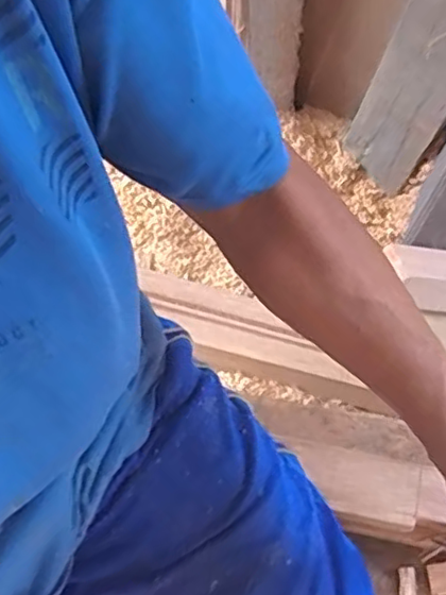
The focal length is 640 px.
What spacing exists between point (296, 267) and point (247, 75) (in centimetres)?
11.8

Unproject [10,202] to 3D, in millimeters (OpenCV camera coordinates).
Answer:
(-87, -40, 282)

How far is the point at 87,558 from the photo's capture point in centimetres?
48.1

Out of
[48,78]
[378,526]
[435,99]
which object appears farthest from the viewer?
[435,99]

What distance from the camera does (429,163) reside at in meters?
0.950

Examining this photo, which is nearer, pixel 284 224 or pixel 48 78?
pixel 48 78

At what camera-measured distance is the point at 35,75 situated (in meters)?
0.258

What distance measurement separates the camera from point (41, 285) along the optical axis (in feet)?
1.059

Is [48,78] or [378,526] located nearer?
[48,78]

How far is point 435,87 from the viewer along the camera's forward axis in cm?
85.7

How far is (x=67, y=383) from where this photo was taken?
36.9 cm

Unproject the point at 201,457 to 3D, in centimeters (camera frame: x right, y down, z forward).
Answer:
(-1.4, 11.9, 48.7)

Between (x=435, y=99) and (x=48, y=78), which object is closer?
(x=48, y=78)

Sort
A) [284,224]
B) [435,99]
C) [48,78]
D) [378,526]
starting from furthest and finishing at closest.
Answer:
[435,99], [378,526], [284,224], [48,78]

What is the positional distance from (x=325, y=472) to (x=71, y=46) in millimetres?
422

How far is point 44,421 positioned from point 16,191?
149 millimetres

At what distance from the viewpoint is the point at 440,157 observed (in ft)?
3.052

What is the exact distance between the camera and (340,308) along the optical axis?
38.8 centimetres

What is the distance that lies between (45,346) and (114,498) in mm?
166

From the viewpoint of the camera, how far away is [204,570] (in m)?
0.482

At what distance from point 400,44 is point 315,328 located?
61.4 cm

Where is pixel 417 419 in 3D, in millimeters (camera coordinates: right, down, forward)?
(117, 72, 372)

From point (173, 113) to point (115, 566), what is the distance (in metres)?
0.337
